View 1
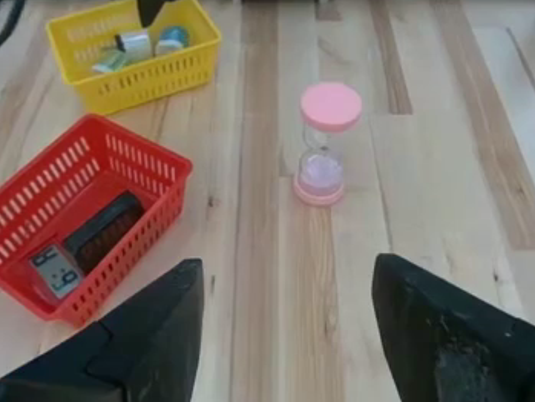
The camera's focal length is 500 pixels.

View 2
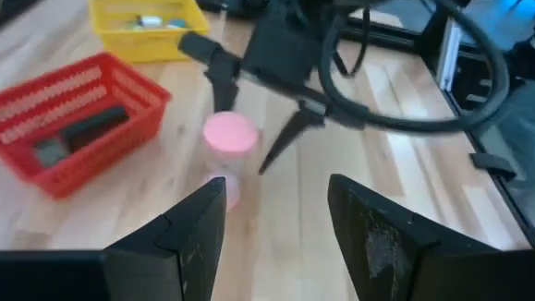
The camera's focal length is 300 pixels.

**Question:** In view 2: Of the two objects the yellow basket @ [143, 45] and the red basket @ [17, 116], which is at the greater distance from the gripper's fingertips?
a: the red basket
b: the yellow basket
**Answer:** b

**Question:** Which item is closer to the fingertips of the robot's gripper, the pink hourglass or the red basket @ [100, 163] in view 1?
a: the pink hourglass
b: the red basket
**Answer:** a

